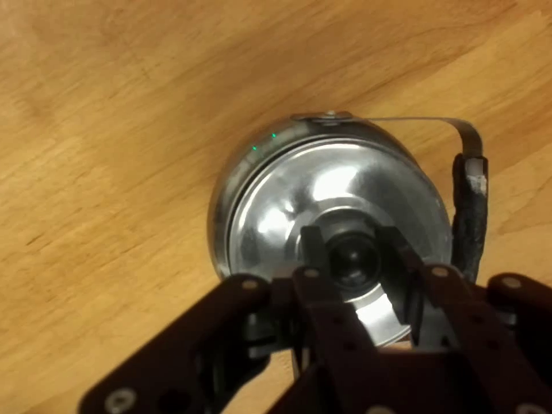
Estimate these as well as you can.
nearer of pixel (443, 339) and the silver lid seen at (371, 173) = Pixel (443, 339)
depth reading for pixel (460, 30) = 24 centimetres
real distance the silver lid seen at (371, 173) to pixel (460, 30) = 13 centimetres
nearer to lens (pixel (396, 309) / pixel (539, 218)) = Pixel (396, 309)
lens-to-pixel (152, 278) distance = 26 centimetres
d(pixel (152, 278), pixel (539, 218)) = 25 centimetres
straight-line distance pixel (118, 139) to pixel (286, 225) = 12 centimetres
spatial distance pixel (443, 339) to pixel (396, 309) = 5 centimetres
